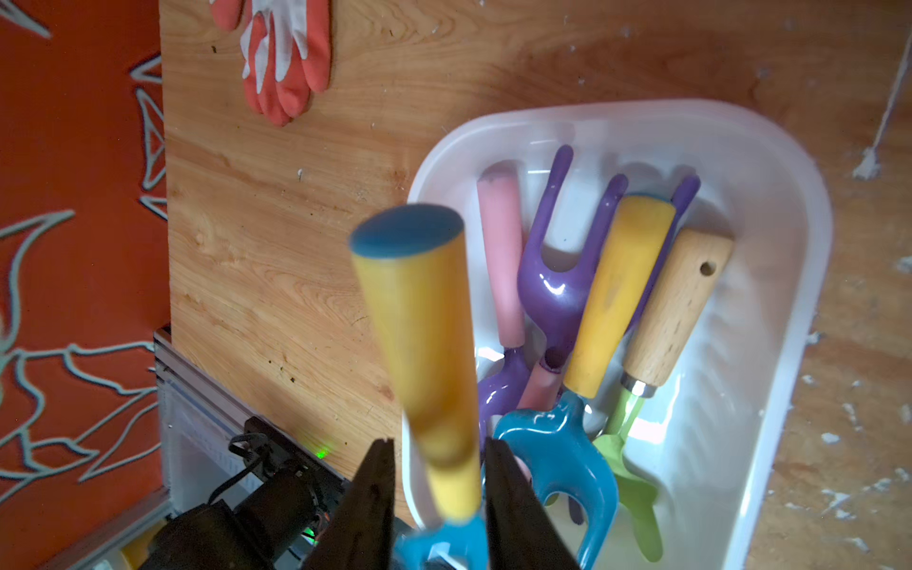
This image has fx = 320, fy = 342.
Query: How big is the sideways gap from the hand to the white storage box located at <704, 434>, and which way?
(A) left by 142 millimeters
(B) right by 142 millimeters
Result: (B)
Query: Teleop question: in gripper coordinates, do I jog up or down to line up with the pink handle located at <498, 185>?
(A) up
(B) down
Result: (A)
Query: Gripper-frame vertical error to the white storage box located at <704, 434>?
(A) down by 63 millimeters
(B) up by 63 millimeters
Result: (A)
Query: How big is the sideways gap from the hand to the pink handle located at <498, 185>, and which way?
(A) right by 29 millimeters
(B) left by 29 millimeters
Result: (A)
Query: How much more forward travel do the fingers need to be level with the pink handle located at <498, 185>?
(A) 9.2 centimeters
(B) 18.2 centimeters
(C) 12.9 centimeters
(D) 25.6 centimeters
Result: (C)
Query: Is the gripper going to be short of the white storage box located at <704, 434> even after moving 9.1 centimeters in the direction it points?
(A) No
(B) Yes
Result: (A)
